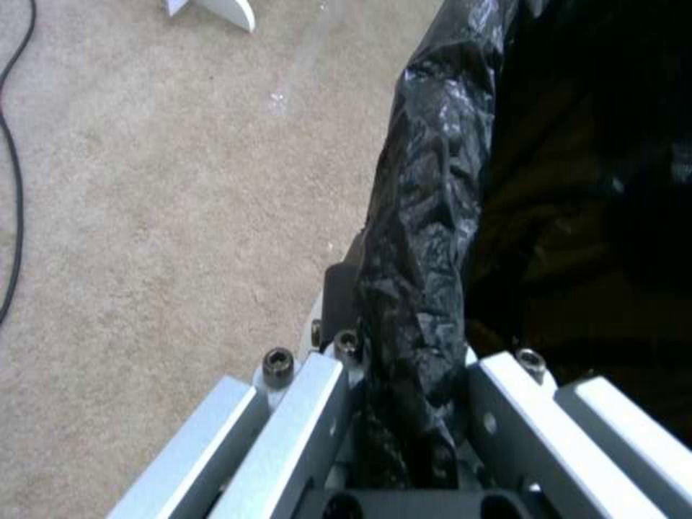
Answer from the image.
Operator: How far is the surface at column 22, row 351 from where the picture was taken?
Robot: The surface at column 22, row 351 sits about 16.9 inches away.
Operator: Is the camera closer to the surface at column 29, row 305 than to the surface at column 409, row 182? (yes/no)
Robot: no
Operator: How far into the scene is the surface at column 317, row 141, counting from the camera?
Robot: Approximately 28.4 inches.
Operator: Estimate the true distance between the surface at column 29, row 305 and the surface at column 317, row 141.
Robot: 19.6 inches or so.
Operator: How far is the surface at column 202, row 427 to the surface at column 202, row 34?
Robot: Roughly 33.4 inches.
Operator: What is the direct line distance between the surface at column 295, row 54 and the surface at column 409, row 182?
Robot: Estimated: 32.0 inches.
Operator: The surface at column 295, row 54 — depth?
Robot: Depth: 32.4 inches.
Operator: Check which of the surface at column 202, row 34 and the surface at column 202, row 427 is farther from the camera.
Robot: The surface at column 202, row 34 is the farther one.
